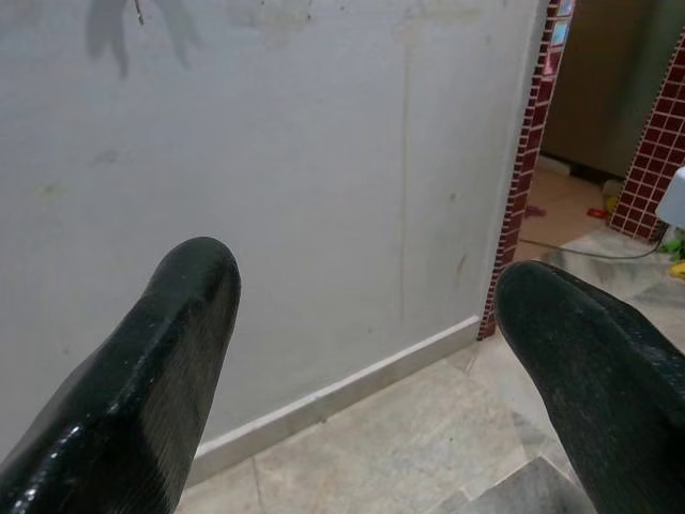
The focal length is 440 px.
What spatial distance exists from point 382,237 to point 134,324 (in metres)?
0.824

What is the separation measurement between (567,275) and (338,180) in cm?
69.5

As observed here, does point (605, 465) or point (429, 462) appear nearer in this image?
point (605, 465)

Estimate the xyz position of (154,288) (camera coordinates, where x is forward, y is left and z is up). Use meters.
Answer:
(0.079, 0.034, -0.005)

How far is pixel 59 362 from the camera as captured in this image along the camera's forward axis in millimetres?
648

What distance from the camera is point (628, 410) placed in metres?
0.064

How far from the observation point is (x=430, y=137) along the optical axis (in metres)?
0.835

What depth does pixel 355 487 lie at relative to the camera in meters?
0.901

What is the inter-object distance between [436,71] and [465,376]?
2.467ft

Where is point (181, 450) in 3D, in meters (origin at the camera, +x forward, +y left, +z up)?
(0.071, 0.027, -0.031)

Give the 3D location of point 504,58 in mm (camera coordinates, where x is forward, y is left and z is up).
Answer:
(847, -314, 394)

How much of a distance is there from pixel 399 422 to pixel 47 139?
0.881m

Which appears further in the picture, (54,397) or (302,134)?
(302,134)

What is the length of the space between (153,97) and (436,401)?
89.8 centimetres

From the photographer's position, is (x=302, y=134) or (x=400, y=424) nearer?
(x=302, y=134)

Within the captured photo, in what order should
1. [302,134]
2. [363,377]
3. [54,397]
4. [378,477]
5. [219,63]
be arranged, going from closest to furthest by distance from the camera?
[54,397], [219,63], [302,134], [378,477], [363,377]

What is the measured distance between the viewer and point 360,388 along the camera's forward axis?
1.058m

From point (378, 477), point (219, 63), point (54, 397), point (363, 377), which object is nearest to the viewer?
point (54, 397)

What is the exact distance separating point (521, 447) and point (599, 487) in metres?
1.038

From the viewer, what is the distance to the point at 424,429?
1.009 metres

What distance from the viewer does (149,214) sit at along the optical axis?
2.029ft

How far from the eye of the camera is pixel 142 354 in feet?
0.201

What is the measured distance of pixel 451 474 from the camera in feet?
3.017
